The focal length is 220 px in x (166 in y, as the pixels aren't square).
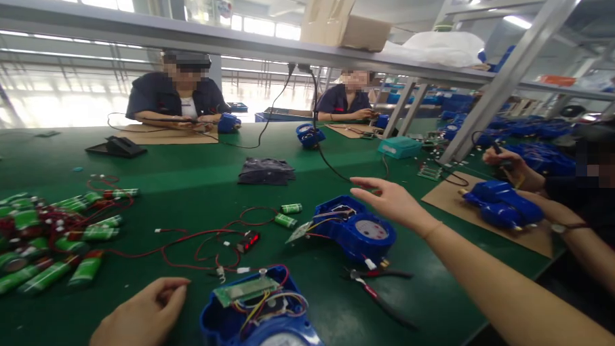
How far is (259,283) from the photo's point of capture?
0.28 metres

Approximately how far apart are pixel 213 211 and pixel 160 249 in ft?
0.43

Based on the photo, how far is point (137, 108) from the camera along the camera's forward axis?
2.900 feet

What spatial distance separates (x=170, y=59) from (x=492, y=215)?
4.618 feet

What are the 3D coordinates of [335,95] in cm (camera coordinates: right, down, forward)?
(19.2, -71.8, 143.2)

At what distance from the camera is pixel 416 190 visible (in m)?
0.73

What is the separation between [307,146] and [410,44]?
1.897 ft

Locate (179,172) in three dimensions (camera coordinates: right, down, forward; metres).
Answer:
(-0.384, -0.003, 0.635)

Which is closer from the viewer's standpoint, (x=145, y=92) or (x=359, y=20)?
(x=359, y=20)

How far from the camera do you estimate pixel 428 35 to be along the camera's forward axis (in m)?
0.57

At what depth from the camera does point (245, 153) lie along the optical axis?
2.713ft

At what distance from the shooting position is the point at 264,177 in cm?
64.9

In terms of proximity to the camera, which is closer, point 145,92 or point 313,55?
point 313,55

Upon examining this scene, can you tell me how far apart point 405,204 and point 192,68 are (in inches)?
44.08

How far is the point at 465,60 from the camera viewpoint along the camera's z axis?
505 millimetres

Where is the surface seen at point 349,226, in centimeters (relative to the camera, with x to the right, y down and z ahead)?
(6.9, 11.7, 40.4)

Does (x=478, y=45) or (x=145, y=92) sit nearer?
(x=478, y=45)

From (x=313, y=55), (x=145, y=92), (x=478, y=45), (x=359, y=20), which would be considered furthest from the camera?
(x=145, y=92)

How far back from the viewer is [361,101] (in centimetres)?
160.7

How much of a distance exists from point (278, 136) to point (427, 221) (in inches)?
28.97

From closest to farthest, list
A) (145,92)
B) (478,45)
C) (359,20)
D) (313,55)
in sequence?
1. (359,20)
2. (313,55)
3. (478,45)
4. (145,92)

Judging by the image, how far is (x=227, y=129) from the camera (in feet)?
3.31

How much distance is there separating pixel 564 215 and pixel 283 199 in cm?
66.8
